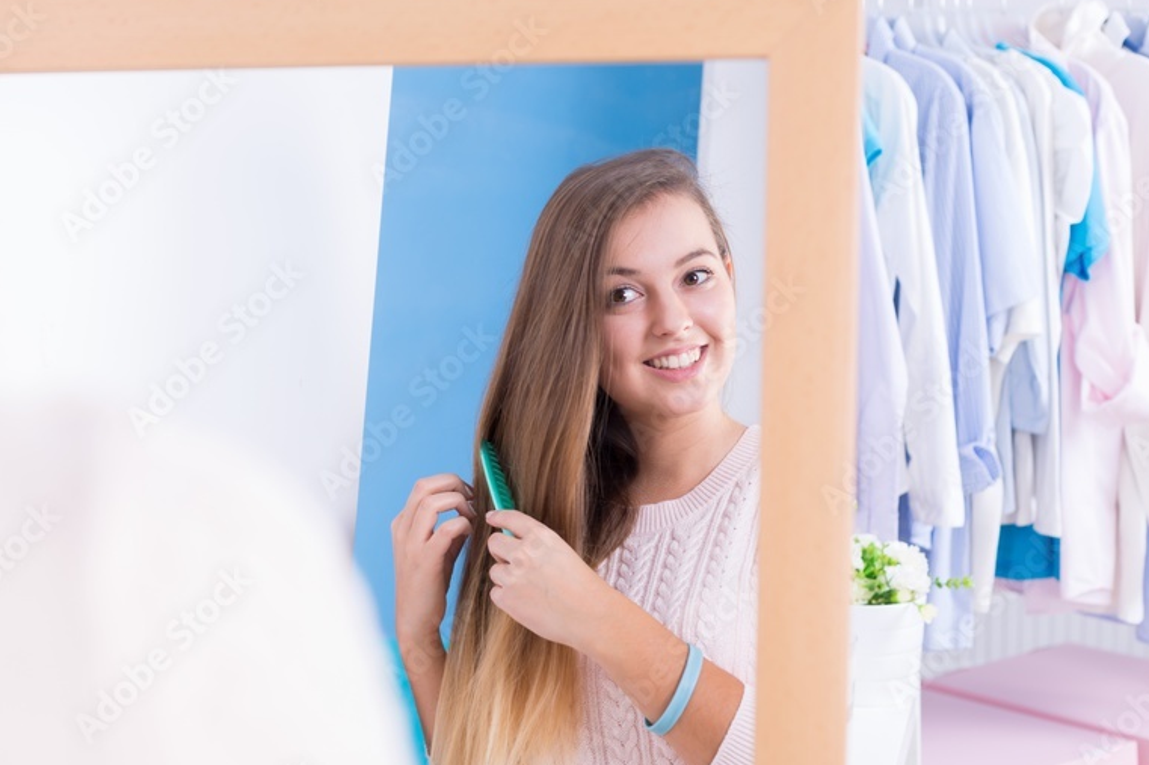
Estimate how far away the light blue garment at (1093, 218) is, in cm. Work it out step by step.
Edge pixels: (1019, 47), (1086, 281)
Physical size ≈ 30.0 cm
Size in pixels = √((1086 − 1019)² + (281 − 47)²) = 243 px
Focal length ≈ 1280 px
Depth = focal length × physical size ÷ size in pixels = 1280 × 30.0 ÷ 243 = 158.0 cm
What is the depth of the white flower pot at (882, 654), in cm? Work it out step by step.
Edge pixels: (887, 604), (887, 700)
Physical size ≈ 8.5 cm
Size in pixels = 700 − 604 = 96 px
Depth = focal length × physical size ÷ size in pixels = 1280 × 8.5 ÷ 96 = 113.3 cm
